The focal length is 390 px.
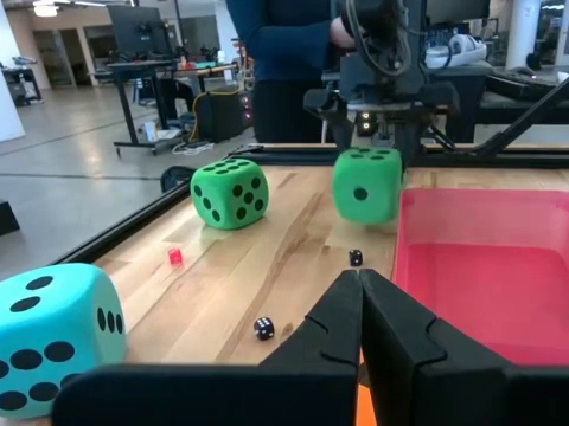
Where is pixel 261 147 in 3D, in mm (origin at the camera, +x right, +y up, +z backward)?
(-50, 149, -884)

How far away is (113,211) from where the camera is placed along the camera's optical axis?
301.1 centimetres

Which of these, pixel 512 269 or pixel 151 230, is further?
pixel 151 230

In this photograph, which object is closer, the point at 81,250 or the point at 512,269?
the point at 512,269

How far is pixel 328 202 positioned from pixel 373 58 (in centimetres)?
23.4

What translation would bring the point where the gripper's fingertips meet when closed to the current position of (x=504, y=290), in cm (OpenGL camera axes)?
(19.1, -5.5, -24.1)

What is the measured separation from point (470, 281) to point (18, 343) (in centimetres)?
37.2

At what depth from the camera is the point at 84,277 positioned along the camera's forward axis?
302mm

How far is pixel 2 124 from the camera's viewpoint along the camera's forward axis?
16.228 ft

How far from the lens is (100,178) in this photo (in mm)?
3793

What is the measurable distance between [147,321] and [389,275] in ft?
0.80

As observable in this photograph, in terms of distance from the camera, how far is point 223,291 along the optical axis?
0.41m

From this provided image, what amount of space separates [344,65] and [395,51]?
6.1cm

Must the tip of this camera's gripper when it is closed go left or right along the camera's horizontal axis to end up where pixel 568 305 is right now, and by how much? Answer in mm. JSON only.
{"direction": "right", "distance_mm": 233}

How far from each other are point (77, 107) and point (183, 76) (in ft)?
8.05

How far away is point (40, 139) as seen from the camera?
535.8 centimetres

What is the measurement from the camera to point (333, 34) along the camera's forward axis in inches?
36.61

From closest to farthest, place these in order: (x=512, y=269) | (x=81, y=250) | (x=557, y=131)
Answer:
(x=512, y=269)
(x=81, y=250)
(x=557, y=131)

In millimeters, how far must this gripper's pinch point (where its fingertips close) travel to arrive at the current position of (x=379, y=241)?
369

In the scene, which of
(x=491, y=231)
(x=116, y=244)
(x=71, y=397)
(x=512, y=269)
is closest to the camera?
(x=71, y=397)

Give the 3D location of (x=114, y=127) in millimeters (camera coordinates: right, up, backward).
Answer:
(-2286, 1166, -5466)

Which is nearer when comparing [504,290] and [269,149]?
[504,290]

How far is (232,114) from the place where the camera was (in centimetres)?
483.9

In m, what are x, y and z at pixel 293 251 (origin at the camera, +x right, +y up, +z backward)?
(0.012, -0.046, -0.466)

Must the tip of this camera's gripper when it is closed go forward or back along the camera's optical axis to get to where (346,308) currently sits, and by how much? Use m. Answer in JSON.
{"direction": "back", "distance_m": 0.030}

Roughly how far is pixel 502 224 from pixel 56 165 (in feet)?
15.35

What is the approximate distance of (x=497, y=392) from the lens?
0.03 meters
